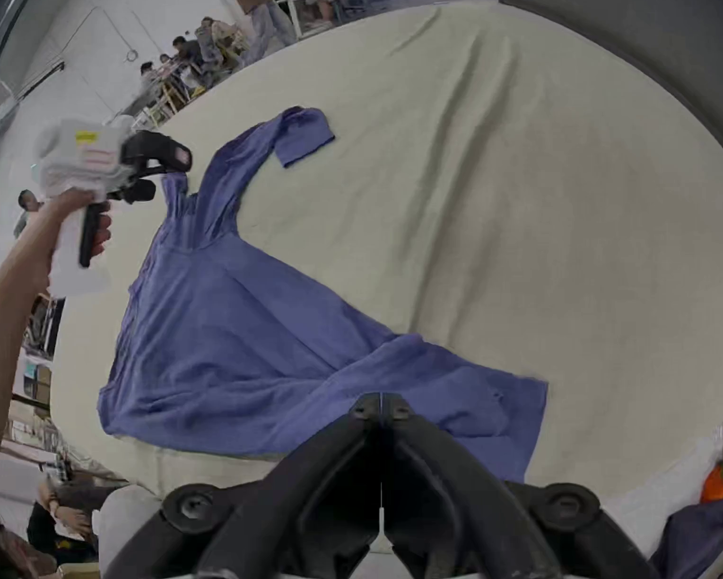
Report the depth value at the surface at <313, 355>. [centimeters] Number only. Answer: 23.0
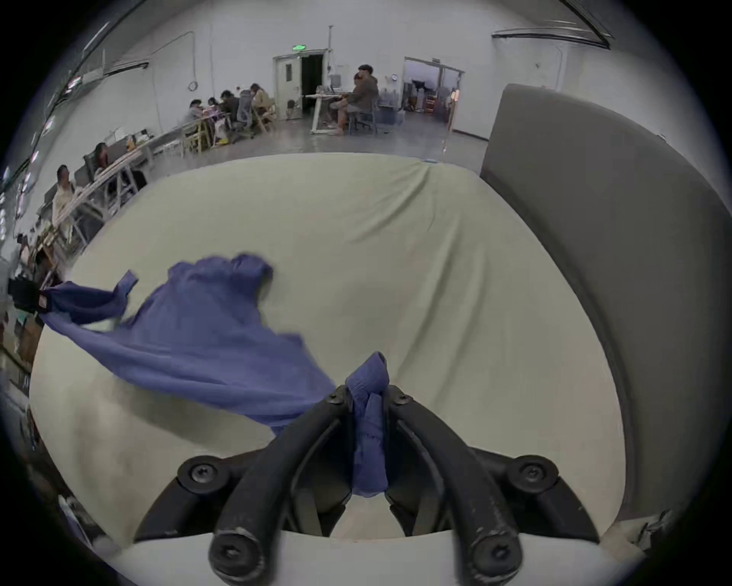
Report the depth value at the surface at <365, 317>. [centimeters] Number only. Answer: 32.3
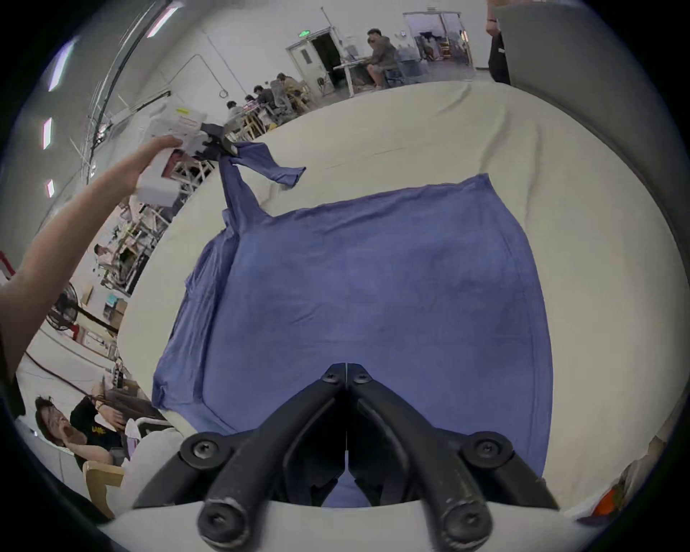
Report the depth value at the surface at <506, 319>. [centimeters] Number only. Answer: 14.4
